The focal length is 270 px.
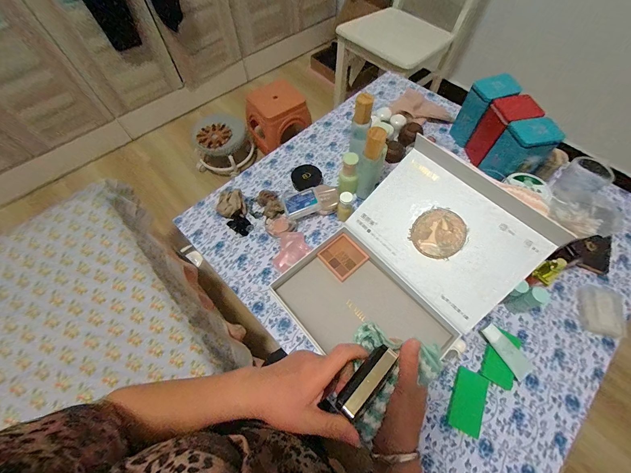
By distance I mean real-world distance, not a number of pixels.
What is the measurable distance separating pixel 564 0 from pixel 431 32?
664 millimetres

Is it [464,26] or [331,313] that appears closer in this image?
[331,313]

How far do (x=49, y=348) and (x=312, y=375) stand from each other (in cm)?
57.2

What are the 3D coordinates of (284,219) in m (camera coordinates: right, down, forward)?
(-0.068, -0.037, 0.589)

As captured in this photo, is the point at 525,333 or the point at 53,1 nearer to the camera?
the point at 525,333

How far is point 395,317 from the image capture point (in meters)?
0.636

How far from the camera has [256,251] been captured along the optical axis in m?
0.573

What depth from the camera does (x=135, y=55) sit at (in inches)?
47.29

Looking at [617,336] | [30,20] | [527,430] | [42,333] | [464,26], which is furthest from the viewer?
[464,26]

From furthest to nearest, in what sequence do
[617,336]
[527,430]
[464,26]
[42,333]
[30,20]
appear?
1. [464,26]
2. [30,20]
3. [42,333]
4. [617,336]
5. [527,430]

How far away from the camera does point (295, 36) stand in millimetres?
1771

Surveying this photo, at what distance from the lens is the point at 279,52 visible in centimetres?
176.8

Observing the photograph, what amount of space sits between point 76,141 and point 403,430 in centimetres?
167.5

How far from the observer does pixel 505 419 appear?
0.429 meters

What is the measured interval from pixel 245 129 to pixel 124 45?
583 mm

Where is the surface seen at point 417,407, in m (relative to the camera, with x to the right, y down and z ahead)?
(0.103, 0.172, 0.274)

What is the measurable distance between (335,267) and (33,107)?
4.457ft

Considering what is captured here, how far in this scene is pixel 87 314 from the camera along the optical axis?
554 mm

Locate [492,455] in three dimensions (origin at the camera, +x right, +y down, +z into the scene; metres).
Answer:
(0.266, 0.331, 0.410)

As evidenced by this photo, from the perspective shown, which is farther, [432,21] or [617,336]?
[432,21]

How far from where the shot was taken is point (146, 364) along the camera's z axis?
523 mm

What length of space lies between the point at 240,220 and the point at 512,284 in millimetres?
510

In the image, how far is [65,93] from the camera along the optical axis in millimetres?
1097
